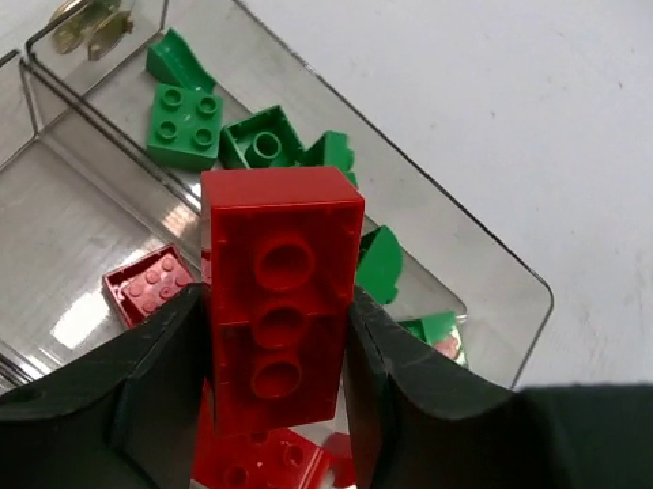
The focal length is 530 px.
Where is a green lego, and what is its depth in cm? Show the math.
Location: (187, 116)
Edge pixels: (178, 167), (192, 91)
Size in the image = sqrt((192 - 178)^2 + (167 - 91)^2) = 77 px
Real size: about 3.5 cm
Distance from the camera = focal length * real size / size in the image = 530 * 3.5 / 77 = 24.1 cm
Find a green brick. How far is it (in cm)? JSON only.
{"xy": [332, 150], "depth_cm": 20.8}
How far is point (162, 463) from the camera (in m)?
0.094
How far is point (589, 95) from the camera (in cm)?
36.6
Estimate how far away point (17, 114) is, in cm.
20.3
